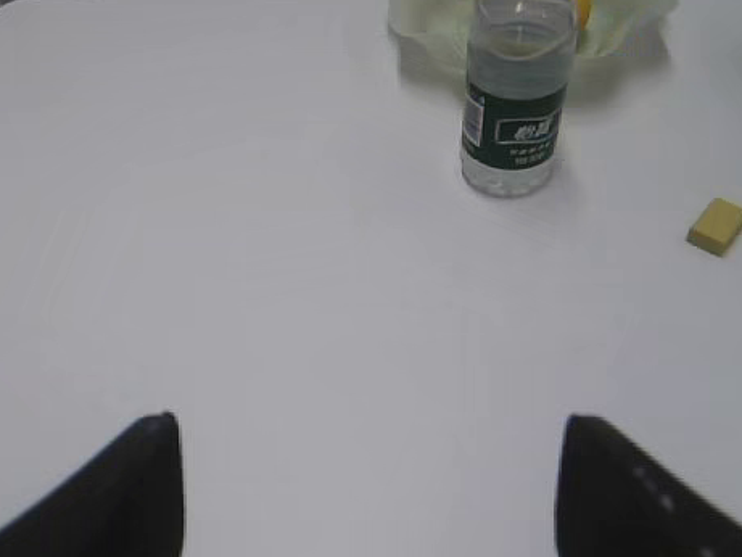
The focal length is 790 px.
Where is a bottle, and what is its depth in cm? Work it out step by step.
Position in the image: (519, 65)
Opposite edges: (467, 43), (574, 54)
Size in the image = √((574 − 467)² + (54 − 43)²) = 108 px
True size ≈ 5.8 cm
Depth = focal length × true size / size in the image = 790 × 5.8 / 108 = 42.4 cm
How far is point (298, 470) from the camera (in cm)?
38.0
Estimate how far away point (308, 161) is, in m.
0.53
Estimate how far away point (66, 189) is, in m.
0.53
